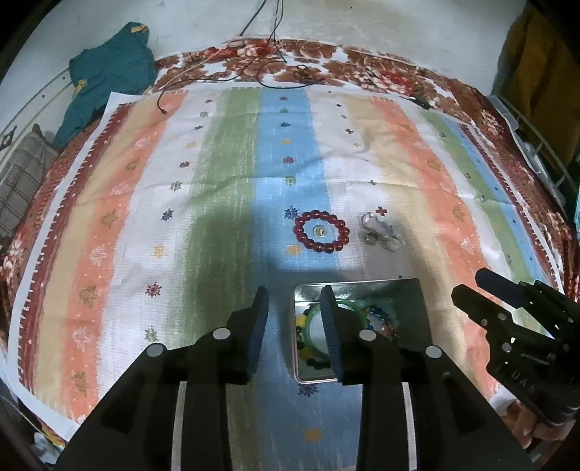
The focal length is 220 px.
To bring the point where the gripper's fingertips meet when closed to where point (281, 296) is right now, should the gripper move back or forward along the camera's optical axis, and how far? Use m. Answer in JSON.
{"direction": "forward", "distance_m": 0.133}

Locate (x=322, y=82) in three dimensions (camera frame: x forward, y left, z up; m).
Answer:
(0.579, -0.090, 0.502)

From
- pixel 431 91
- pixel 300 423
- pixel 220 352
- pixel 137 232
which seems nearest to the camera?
pixel 220 352

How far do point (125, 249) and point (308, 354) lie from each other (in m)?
0.30

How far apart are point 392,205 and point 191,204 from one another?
1.060 feet

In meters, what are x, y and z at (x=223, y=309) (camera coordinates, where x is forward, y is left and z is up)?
(0.242, 0.082, -0.082)

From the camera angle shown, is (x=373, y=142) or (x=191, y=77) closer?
(x=373, y=142)

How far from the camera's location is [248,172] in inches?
14.08

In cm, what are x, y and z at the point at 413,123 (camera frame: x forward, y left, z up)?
(51.6, -34.6, 33.7)

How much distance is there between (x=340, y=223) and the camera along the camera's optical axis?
0.32 meters

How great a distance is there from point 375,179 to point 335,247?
0.16 m

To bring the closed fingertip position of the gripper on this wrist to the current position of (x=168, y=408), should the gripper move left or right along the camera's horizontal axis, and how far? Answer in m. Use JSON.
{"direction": "left", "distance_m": 0.040}

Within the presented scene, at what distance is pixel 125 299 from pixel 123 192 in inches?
8.05

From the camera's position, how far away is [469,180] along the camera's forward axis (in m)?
0.43

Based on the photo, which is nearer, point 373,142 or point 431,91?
point 373,142

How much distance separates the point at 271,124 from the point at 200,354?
465mm

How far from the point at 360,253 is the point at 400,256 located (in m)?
0.06

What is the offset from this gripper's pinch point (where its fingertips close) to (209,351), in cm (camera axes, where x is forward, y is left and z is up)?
(-6.3, 3.0, -0.5)

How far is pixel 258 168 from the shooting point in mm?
363

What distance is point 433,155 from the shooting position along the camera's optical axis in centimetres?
44.2

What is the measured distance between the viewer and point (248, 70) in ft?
1.89

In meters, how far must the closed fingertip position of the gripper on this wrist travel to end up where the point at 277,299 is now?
0.14

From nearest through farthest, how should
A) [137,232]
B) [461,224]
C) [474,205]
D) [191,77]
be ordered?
[137,232] → [461,224] → [474,205] → [191,77]

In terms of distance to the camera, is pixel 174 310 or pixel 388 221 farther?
pixel 388 221

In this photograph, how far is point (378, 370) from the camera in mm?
60

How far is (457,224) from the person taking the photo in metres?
0.35

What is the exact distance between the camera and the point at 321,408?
193mm
